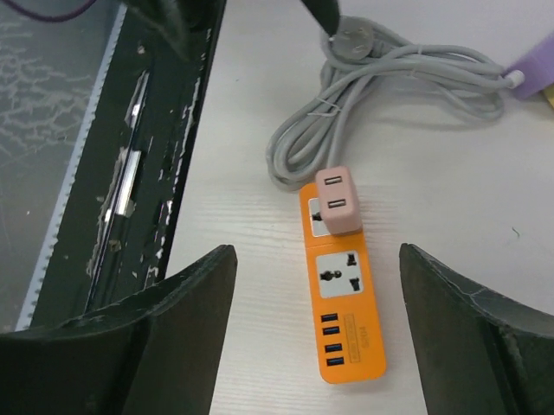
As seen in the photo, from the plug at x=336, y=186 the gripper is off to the left.
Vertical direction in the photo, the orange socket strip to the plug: up.
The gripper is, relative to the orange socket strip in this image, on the left.
